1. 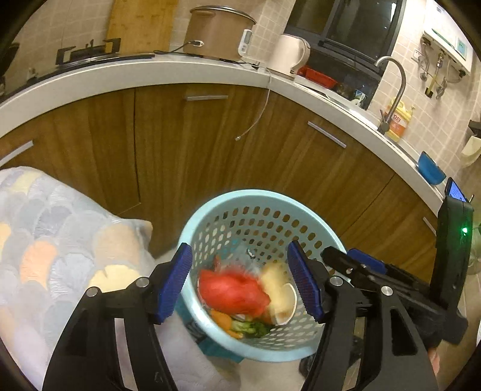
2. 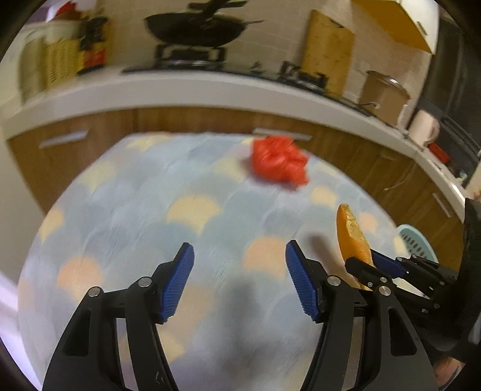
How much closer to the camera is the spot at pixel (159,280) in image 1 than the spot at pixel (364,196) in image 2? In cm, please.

22.7 centimeters

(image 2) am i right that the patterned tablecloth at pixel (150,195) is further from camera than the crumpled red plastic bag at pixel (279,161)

no

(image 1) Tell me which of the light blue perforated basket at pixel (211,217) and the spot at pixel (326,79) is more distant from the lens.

the spot at pixel (326,79)

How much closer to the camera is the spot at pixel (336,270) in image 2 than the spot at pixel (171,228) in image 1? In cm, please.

53.6 centimeters

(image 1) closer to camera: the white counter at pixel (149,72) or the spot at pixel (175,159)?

the white counter at pixel (149,72)

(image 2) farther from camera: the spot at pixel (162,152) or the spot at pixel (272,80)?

the spot at pixel (272,80)

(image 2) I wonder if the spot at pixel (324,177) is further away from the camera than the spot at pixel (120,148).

yes

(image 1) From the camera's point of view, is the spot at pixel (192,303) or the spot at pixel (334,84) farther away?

the spot at pixel (334,84)

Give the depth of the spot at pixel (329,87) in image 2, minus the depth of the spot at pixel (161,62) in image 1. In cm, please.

51.8 centimeters

